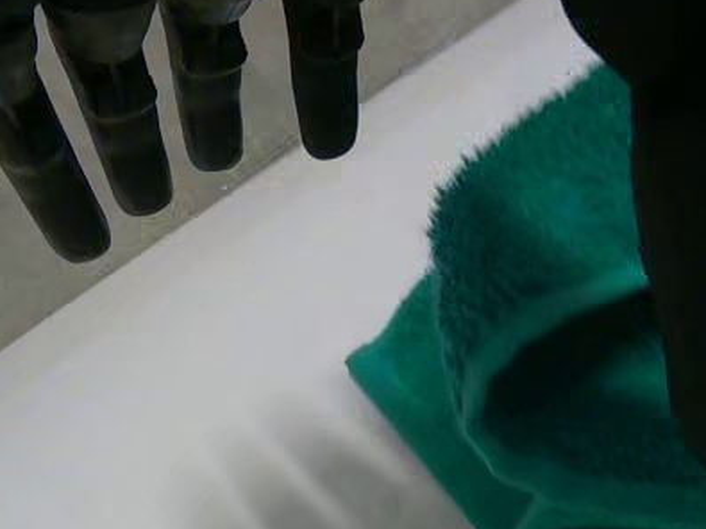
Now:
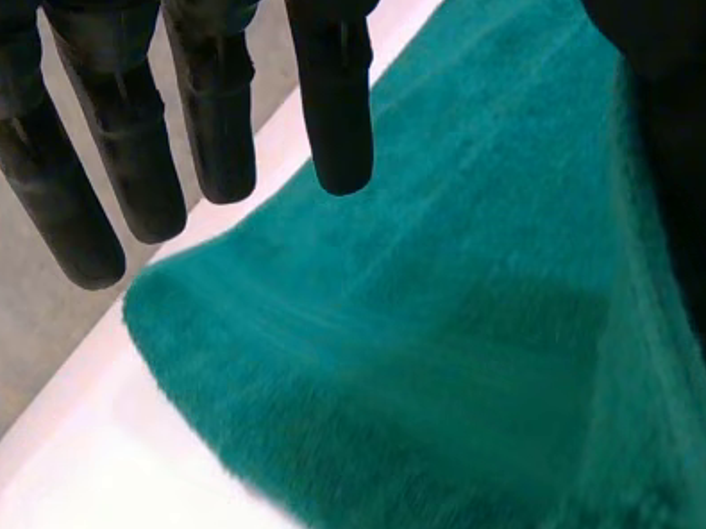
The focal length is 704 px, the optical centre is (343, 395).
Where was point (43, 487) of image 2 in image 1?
out of view
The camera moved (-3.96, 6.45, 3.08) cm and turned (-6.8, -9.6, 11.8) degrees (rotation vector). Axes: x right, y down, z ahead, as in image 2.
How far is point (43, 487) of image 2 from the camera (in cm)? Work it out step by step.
Match in image 1: out of view, so can't triangulate
Depth by eye ≈ 44.9 cm
